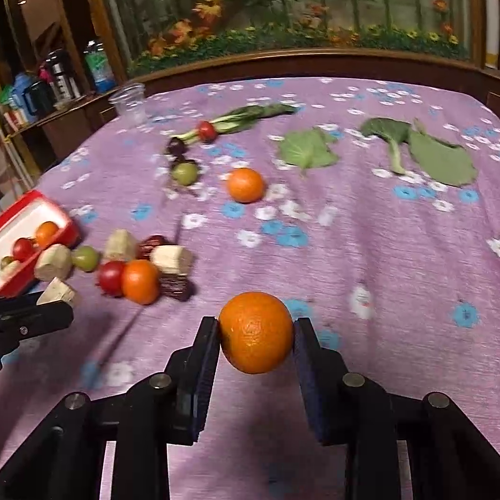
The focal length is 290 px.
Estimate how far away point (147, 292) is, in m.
0.202
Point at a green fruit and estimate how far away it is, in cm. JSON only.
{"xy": [84, 256], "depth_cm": 24.7}
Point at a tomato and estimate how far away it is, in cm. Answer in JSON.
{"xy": [110, 272], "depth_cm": 21.4}
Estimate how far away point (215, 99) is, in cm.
56.9
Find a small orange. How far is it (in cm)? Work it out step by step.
Position in the image: (139, 276)
Endpoints: (140, 259), (140, 304)
Size in pixels = 304 - 259 = 45 px
Actual size ≈ 3.3 cm
Distance = focal length × actual size / size in pixels = 290 × 3.3 / 45 = 21.3 cm
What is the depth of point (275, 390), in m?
0.158
